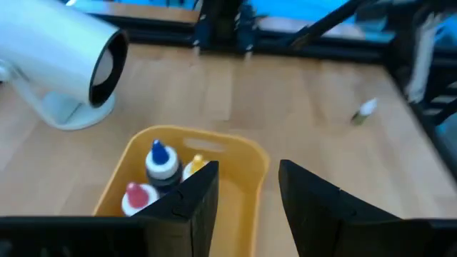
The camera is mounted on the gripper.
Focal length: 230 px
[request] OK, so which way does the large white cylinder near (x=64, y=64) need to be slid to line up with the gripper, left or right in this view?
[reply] Right.
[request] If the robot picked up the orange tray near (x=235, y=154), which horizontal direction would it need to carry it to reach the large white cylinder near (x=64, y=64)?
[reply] Left.
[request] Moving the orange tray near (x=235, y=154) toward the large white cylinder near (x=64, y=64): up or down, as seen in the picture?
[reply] Up.
